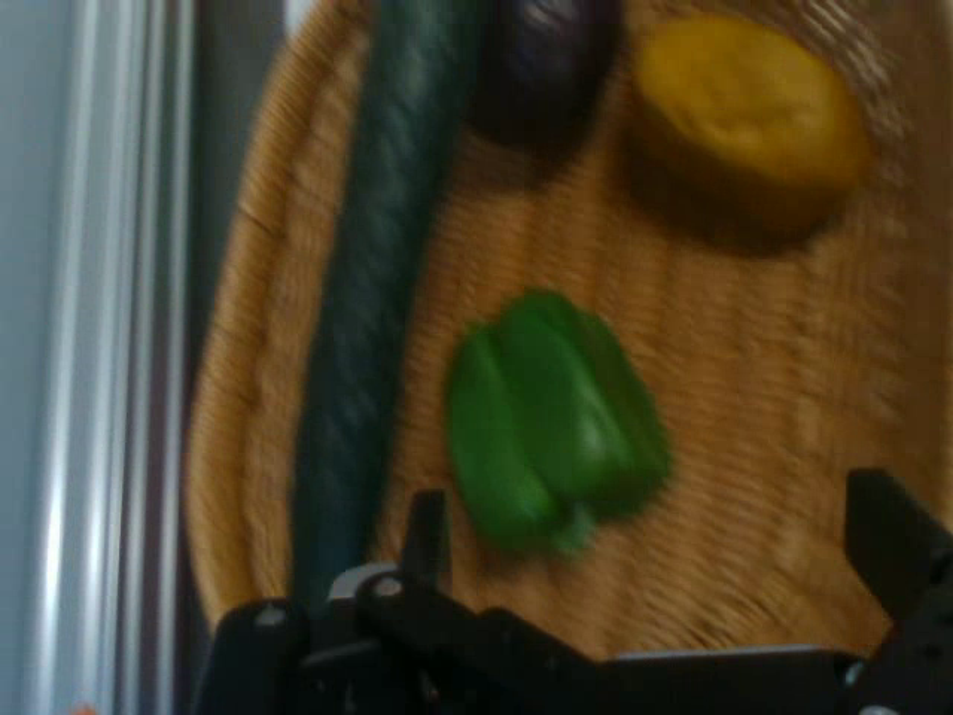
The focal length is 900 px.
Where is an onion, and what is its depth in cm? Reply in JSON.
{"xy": [544, 67], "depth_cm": 34.0}
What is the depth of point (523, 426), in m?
0.309
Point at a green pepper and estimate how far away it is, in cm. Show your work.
Position in the image: (553, 422)
Edges: (482, 323), (598, 522)
Apparent span = sqrt((598 - 482)^2 + (522 - 323)^2) = 230 px
Real span ≈ 8.4 cm
Depth = focal length * real span / apparent span = 900 * 8.4 / 230 = 32.9 cm
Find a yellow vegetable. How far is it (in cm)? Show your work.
Position in the image: (754, 121)
Edges: (635, 44), (852, 189)
Apparent span = sqrt((852 - 635)^2 + (189 - 44)^2) = 261 px
Real span ≈ 9.2 cm
Depth = focal length * real span / apparent span = 900 * 9.2 / 261 = 31.7 cm
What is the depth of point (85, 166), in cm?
49.5
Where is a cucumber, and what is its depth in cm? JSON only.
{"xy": [371, 300], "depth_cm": 29.2}
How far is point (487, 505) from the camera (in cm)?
30.8
